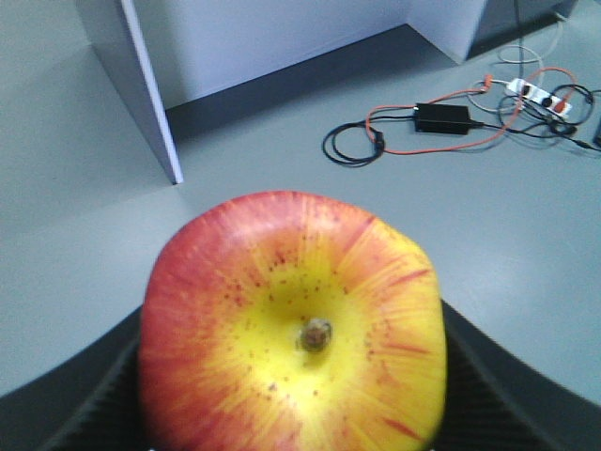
Between the spot at (x=551, y=178) and the spot at (x=42, y=406), the greater distance from the camera belongs to the spot at (x=551, y=178).
Between the spot at (x=205, y=108) and the spot at (x=490, y=433), the greater distance from the camera belongs to the spot at (x=205, y=108).
Between the spot at (x=156, y=204) and the spot at (x=514, y=67), the greater distance from the camera belongs to the spot at (x=514, y=67).
The camera is separated from the spot at (x=20, y=211) by 1.3 metres.
